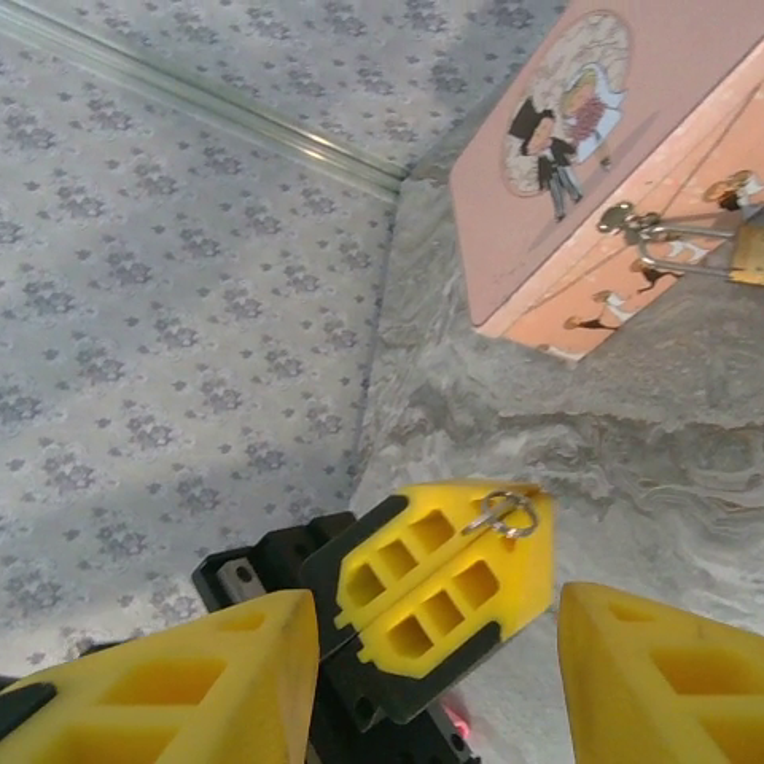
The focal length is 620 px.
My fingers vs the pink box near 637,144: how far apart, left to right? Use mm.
Probably 105 mm to the right.
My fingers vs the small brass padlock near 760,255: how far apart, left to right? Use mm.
Probably 168 mm to the right.
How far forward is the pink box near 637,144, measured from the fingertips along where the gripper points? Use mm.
About 267 mm.
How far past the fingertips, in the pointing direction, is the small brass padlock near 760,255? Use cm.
24.4 cm more.
